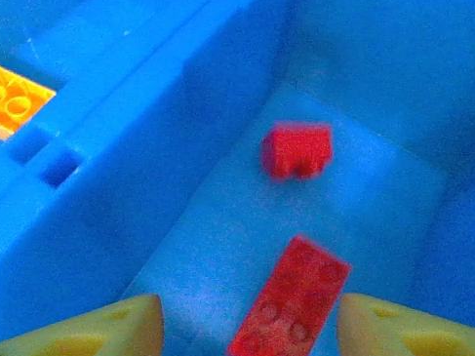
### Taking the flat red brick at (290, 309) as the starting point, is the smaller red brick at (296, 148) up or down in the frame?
Up

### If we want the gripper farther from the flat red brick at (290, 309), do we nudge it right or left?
Left

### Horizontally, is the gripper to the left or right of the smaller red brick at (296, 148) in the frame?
Left

